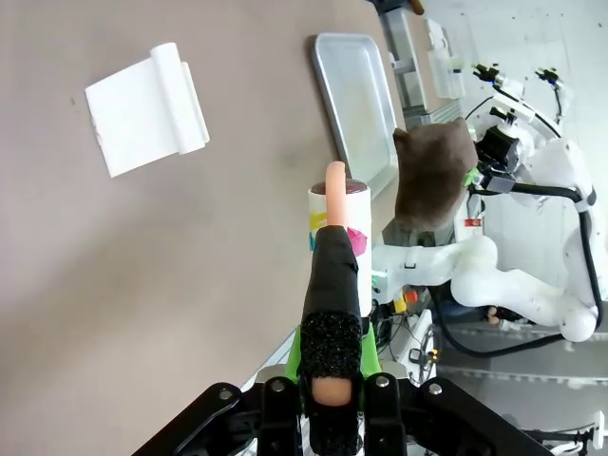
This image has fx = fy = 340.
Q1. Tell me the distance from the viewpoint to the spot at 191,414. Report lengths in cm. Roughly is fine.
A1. 8cm.

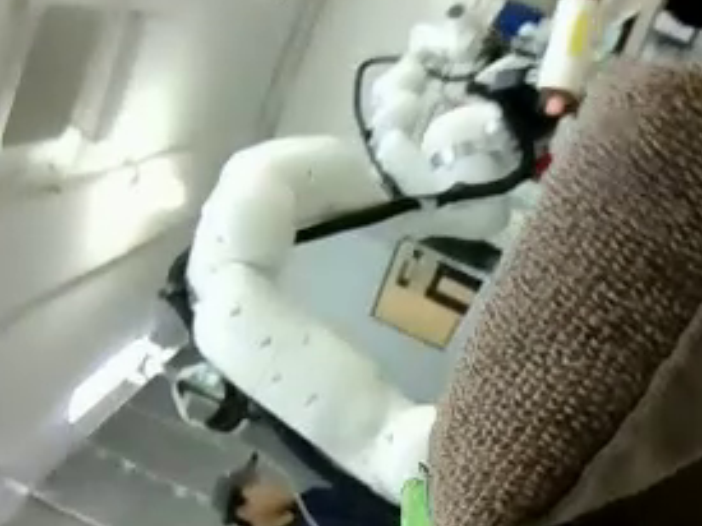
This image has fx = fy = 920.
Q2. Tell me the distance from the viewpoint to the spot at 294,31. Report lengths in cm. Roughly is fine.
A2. 536cm.

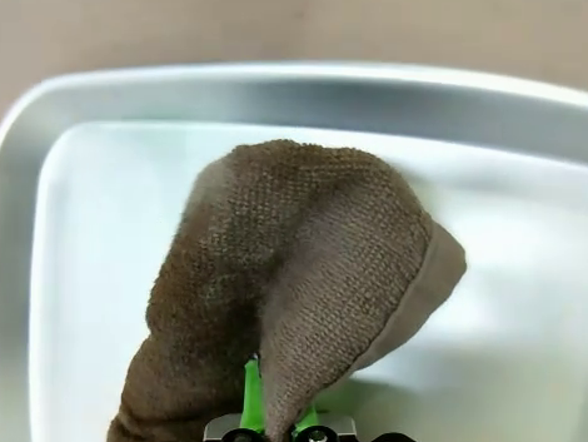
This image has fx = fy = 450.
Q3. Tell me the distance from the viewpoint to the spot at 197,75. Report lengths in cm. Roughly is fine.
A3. 15cm.

